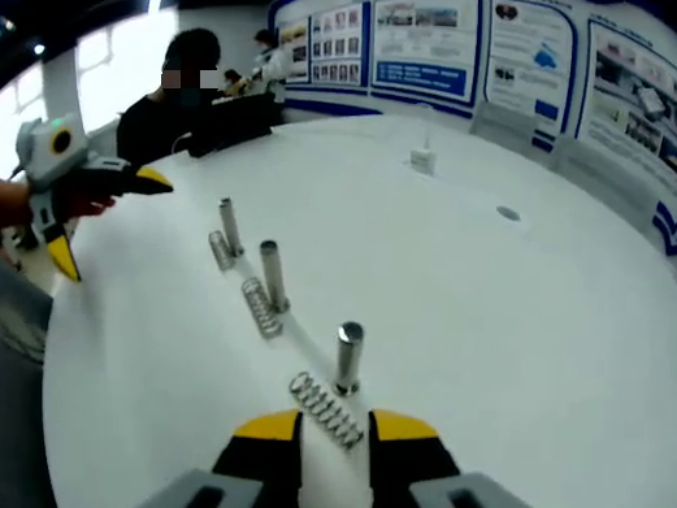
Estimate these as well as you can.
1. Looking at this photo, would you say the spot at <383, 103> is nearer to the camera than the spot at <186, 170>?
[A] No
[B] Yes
[A]
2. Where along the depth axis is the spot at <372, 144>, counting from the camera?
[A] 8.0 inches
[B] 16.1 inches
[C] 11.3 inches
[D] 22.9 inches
[D]
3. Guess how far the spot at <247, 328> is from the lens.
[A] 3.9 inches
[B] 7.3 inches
[B]
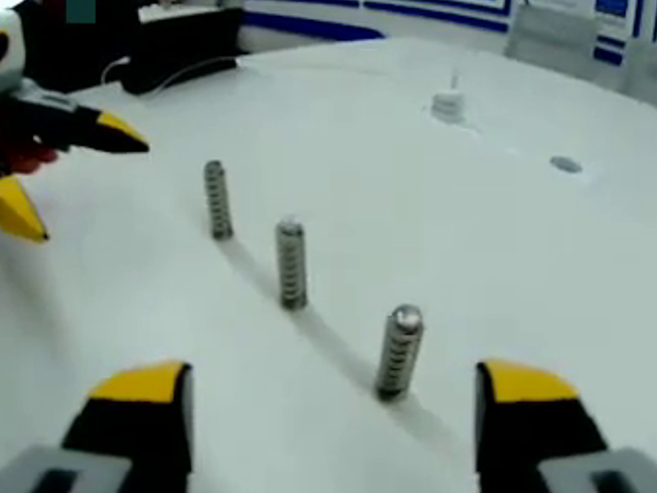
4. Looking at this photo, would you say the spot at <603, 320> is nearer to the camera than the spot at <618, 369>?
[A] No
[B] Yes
[A]
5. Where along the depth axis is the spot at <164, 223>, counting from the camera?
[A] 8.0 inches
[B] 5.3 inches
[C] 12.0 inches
[C]
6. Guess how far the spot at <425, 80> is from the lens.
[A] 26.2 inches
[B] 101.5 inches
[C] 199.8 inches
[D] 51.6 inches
[A]
